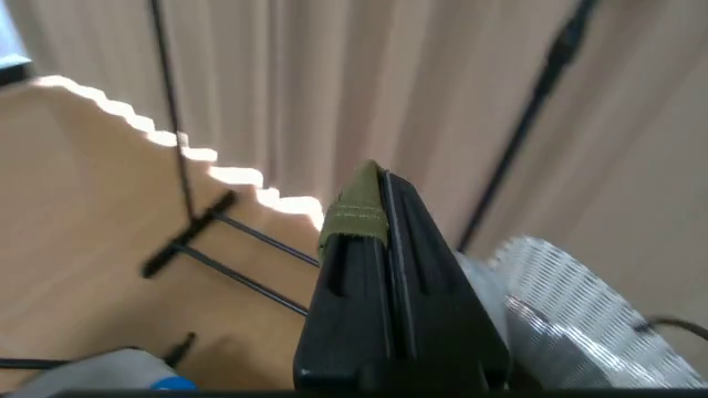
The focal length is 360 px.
**Question:** What is the depth value of pixel (169, 300)?
Options: 49.5 cm | 14.1 cm | 92.7 cm | 26.4 cm
**Answer:** 92.7 cm

**Question:** What is the depth value of pixel (32, 150)?
Options: 118.7 cm | 494.2 cm | 242.2 cm | 58.2 cm
**Answer:** 118.7 cm

**Question:** What is the depth value of pixel (128, 123)?
Options: 248.3 cm | 134.1 cm
**Answer:** 134.1 cm

**Question:** What is the depth value of pixel (261, 282)?
Options: 52.0 cm | 189.4 cm | 99.2 cm | 27.2 cm
**Answer:** 99.2 cm

**Question:** What is the depth value of pixel (648, 74)?
Options: 45.3 cm | 68.0 cm
**Answer:** 68.0 cm

**Question:** What is the depth value of pixel (23, 159)?
Options: 59.7 cm | 223.9 cm | 115.6 cm | 30.9 cm
**Answer:** 115.6 cm

**Question:** depth of pixel (309, 200)
Options: 121.7 cm | 464.3 cm | 190.1 cm | 297.1 cm
**Answer:** 121.7 cm

**Question:** how far is it pixel (128, 123) to pixel (309, 200)
Options: 44.4 cm | 76.1 cm
**Answer:** 76.1 cm

